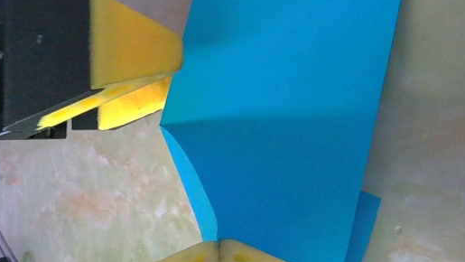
What's the planar correction from the current tool axis to the teal-blue paper at column 271, row 108 in inches? Answer: right by 0.8 in and up by 0.7 in
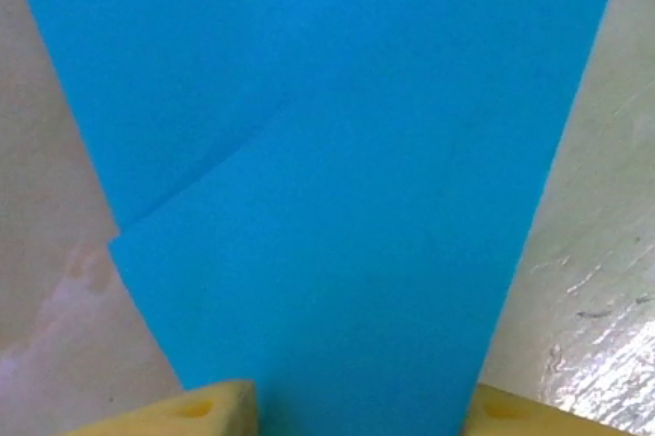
What's the planar correction from the current tool axis to the blue paper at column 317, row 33 in inches? Answer: left by 0.2 in and up by 1.8 in
